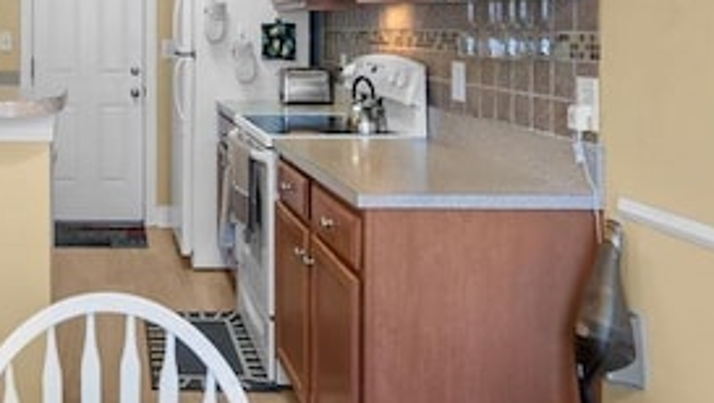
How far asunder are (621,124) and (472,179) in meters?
0.40

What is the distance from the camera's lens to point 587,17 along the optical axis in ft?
7.66

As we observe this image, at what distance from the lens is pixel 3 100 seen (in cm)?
201

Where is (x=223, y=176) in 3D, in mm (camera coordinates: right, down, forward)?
(-645, -120, 4386)

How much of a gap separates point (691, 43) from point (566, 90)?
540 mm

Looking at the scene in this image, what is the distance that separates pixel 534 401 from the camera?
2.27 metres

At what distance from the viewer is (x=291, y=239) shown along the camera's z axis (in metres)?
2.99

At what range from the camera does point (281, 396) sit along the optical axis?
10.9 ft

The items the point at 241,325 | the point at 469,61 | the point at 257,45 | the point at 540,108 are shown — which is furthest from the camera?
the point at 257,45

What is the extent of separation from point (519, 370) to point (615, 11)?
2.83 ft

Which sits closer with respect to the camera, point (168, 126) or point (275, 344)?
point (275, 344)

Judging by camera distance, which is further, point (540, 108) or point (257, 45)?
point (257, 45)

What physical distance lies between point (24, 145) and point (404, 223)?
908 millimetres

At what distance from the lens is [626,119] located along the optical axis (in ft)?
7.18

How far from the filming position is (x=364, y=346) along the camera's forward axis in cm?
222

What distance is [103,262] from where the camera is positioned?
501 centimetres

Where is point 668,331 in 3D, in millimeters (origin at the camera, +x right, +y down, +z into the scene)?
(639, 262, 2060)

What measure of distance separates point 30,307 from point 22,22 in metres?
4.00

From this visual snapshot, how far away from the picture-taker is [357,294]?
88.5 inches

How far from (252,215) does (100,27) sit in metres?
2.79

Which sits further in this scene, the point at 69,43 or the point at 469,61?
the point at 69,43

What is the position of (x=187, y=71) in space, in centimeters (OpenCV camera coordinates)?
(-92, -70, 488)

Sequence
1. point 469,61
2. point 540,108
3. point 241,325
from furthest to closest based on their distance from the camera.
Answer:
point 241,325, point 469,61, point 540,108
